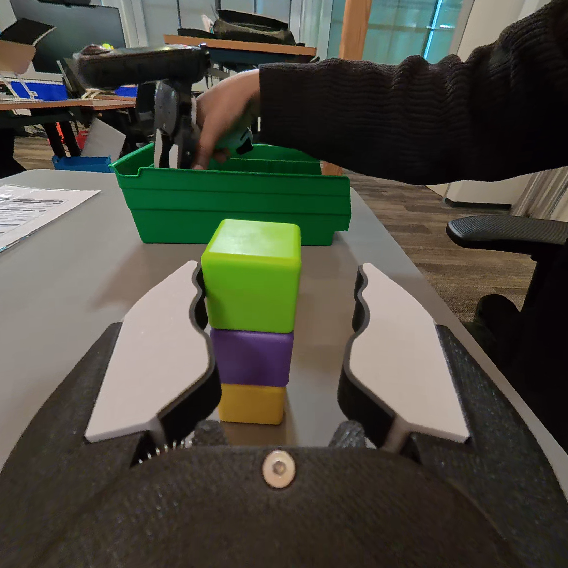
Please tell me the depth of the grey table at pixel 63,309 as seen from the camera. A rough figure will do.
About 26 centimeters
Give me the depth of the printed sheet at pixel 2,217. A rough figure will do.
About 42 centimeters
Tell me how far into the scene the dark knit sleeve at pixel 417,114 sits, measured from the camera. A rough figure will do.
About 30 centimeters
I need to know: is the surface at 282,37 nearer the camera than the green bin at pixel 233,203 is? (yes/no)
No
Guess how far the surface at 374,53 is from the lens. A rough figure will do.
About 491 centimeters
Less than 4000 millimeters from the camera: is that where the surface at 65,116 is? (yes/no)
Yes
